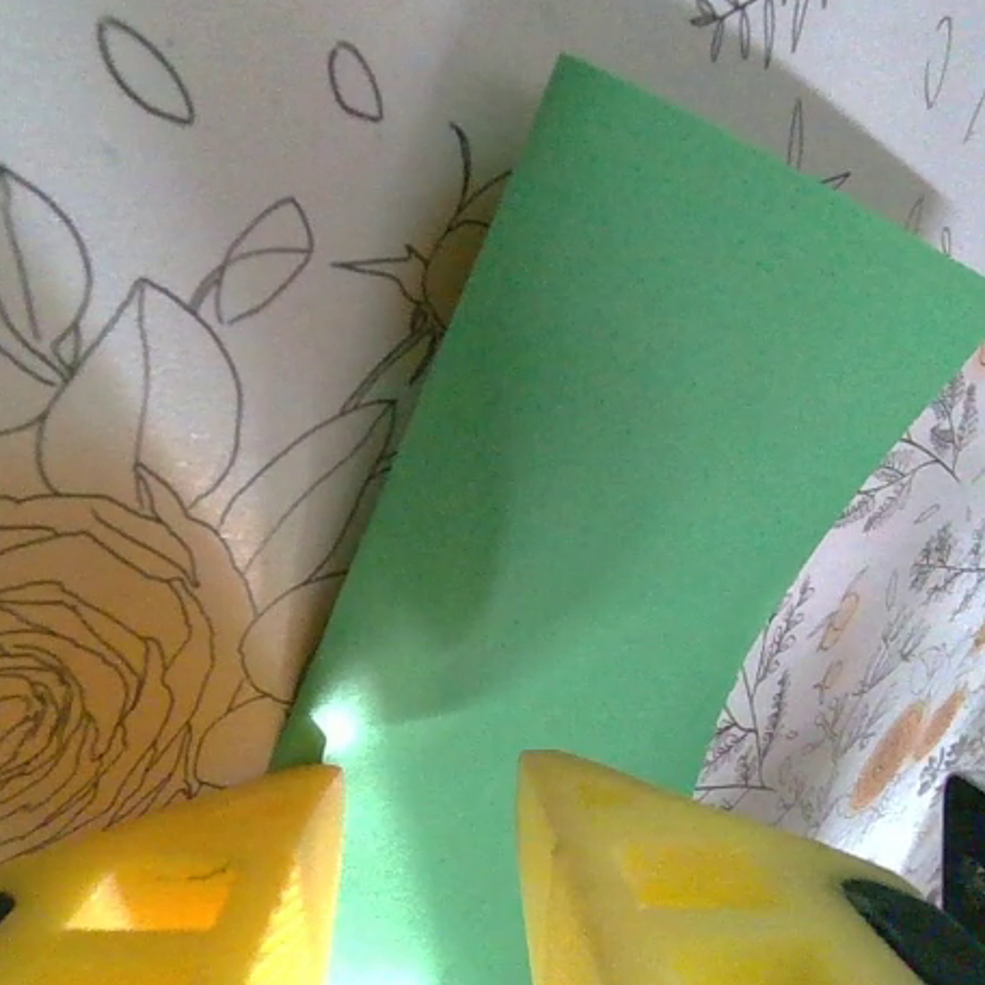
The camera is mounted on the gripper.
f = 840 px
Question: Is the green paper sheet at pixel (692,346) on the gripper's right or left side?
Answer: right

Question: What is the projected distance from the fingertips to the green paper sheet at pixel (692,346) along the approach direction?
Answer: ~19 millimeters

